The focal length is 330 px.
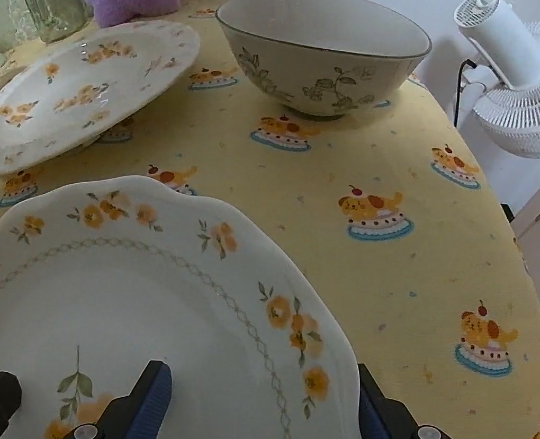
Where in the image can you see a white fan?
(538, 80)

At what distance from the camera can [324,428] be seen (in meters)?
0.083

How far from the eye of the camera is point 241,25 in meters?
0.184

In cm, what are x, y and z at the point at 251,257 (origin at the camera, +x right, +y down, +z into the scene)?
(-0.7, 1.3, 11.4)

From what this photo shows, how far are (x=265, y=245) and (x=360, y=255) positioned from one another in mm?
59

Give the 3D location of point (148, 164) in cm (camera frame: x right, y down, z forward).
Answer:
(-7.1, -3.5, 18.4)

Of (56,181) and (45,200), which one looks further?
(56,181)

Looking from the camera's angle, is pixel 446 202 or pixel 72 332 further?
pixel 446 202

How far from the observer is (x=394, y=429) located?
0.069m

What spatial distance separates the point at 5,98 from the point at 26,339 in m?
0.233

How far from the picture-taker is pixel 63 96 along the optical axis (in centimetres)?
23.5

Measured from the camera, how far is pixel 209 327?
11.7cm

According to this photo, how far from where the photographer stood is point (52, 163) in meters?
0.192

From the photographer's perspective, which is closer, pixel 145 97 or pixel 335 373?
pixel 335 373

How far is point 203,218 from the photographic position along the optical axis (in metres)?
0.123

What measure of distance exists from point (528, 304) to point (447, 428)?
90mm

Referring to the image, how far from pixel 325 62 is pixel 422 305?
121 millimetres

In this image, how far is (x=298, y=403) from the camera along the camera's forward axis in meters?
0.093
